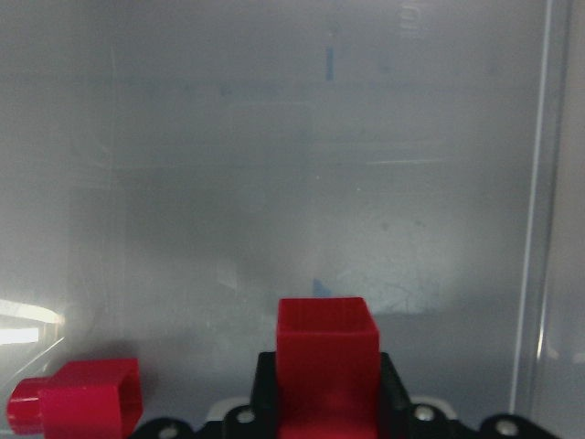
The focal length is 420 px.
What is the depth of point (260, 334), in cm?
23.2
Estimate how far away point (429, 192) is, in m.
0.230
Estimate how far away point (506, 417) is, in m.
0.107
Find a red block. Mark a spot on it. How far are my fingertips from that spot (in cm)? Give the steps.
Where the fingertips would meet: at (327, 373), depth ≈ 16.0 cm
Red block: at (327, 337), depth ≈ 13.3 cm
Ahead = object depth − fingertip depth = 13.3 − 16.0 = -2.7 cm
Right of the fingertips ≈ -0.2 cm
Down from the fingertips ≈ -2.1 cm
Straight-line distance = √(ahead² + right² + down²) = √((-2.7)² + (-0.2)² + (-2.1)²) = 3.4 cm
